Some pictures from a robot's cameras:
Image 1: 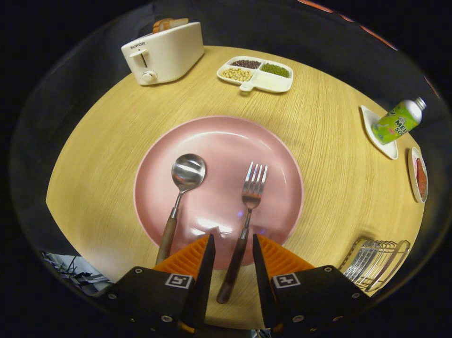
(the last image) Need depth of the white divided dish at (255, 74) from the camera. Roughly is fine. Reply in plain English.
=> The distance between the lens and the white divided dish at (255, 74) is 0.27 meters.
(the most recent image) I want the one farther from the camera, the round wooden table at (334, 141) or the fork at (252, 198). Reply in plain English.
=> Seen from the camera, of the round wooden table at (334, 141) and the fork at (252, 198) the further one is the round wooden table.
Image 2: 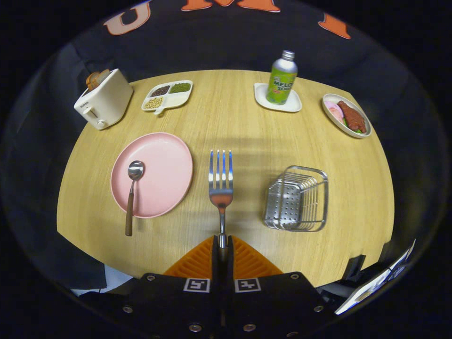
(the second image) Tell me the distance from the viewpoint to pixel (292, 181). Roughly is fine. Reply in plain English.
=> Seen from the camera, pixel (292, 181) lies at a depth of 0.28 meters.
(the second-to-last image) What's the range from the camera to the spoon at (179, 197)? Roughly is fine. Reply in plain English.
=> Measured from the camera, the spoon at (179, 197) is 0.18 meters away.
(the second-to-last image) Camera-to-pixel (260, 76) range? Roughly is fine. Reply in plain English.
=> Along the camera's viewing axis, pixel (260, 76) is 0.27 meters out.
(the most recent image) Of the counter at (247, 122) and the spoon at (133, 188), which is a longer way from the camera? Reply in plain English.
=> Between the counter at (247, 122) and the spoon at (133, 188), the object deeper in the scene is the counter.
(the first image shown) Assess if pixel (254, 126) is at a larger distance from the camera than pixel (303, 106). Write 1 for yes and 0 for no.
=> 0
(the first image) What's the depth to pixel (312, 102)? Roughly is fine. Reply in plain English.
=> The camera's distance to pixel (312, 102) comes out to 0.26 meters.
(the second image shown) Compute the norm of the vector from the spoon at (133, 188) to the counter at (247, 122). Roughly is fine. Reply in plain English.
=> The distance from the spoon at (133, 188) to the counter at (247, 122) is 0.32 meters.
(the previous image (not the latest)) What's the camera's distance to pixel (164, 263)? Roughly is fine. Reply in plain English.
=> From the look of it, pixel (164, 263) is 0.09 meters from the camera.
